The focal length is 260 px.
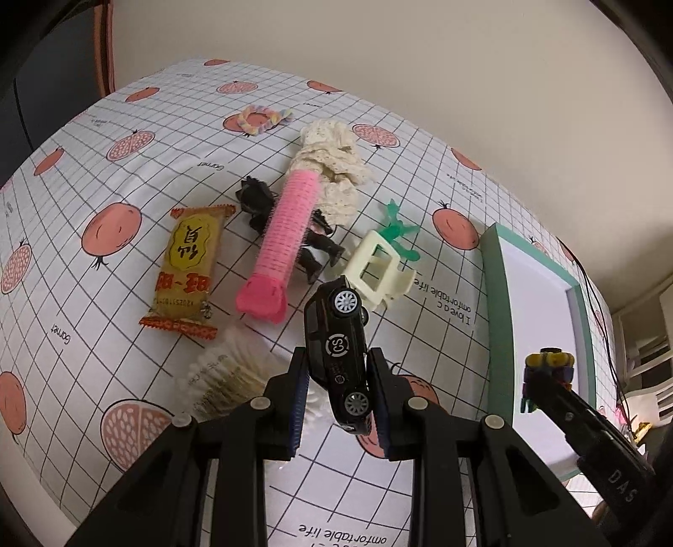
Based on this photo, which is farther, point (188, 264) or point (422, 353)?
point (422, 353)

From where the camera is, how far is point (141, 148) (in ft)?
0.699

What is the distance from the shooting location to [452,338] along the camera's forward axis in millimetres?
205

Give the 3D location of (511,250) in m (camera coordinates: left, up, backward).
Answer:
(-0.229, 0.051, -0.277)

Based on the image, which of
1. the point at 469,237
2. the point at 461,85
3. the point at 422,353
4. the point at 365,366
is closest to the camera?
the point at 365,366

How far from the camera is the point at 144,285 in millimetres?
156

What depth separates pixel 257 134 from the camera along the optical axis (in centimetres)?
25.9

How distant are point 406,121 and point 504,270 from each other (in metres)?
0.324

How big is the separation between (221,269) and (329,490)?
0.174 metres

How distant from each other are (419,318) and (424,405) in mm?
137

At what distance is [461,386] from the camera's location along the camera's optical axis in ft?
0.615

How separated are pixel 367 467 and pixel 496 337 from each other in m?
0.162

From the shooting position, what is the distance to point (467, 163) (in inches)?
14.54

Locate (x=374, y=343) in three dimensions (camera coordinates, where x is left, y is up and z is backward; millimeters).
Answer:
(-29, -39, -186)

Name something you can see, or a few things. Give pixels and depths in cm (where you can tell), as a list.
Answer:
- black toy car (338, 349): 10.3 cm
- cream scrunchie (332, 171): 21.3 cm
- pink hair roller (285, 239): 15.8 cm
- yellow snack packet (189, 269): 14.7 cm
- block toy (547, 370): 9.1 cm
- fruit-print tablecloth (106, 177)

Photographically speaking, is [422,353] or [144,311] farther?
[422,353]

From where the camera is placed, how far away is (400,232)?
0.740ft

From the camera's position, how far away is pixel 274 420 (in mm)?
73
